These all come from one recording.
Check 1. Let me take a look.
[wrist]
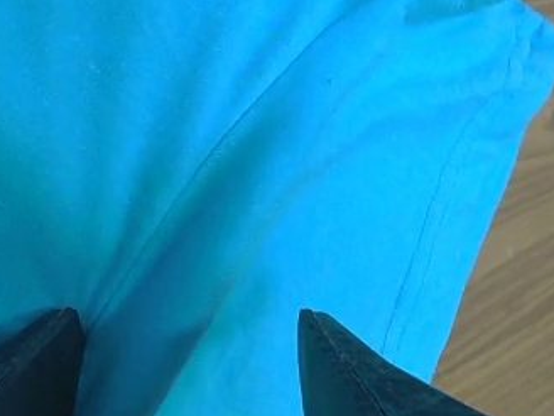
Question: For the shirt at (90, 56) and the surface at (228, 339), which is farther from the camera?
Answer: The surface at (228, 339).

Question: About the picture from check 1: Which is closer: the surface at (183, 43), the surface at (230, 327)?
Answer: The surface at (183, 43).

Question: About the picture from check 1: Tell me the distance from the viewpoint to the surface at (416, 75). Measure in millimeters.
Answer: 187 mm.

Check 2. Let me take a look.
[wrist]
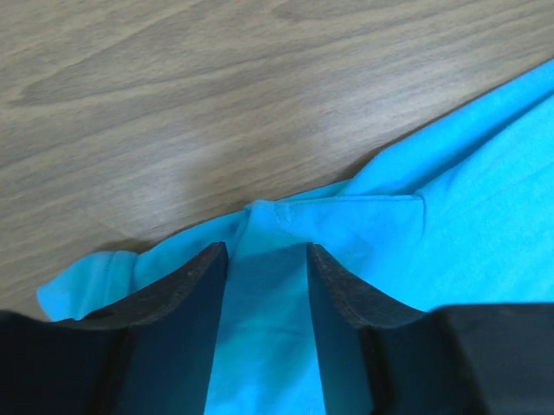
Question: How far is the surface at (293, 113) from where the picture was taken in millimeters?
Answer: 161 mm.

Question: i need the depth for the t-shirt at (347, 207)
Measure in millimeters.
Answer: 158 mm.

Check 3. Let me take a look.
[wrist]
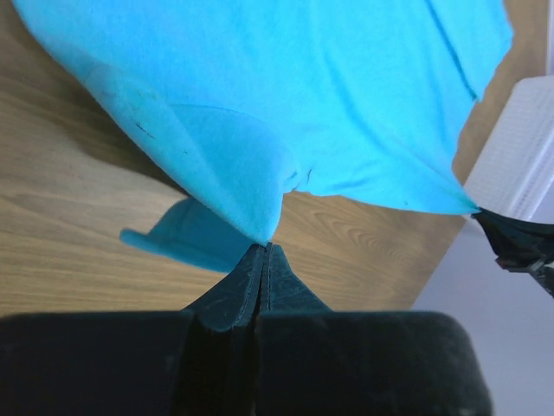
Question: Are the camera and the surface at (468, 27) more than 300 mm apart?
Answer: Yes.

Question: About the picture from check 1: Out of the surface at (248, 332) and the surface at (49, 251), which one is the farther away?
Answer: The surface at (248, 332).

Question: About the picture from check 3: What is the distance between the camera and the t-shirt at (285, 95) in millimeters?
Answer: 293 mm.

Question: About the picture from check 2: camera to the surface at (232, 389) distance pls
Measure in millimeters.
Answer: 163 mm.

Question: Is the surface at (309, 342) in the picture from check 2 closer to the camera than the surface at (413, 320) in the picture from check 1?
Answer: Yes.

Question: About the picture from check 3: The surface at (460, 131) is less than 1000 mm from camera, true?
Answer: Yes.

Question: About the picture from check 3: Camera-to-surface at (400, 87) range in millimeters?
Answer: 395 mm.

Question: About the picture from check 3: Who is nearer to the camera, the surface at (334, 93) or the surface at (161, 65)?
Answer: The surface at (161, 65).

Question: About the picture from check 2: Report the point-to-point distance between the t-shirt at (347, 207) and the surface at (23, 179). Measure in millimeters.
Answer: 148 mm.

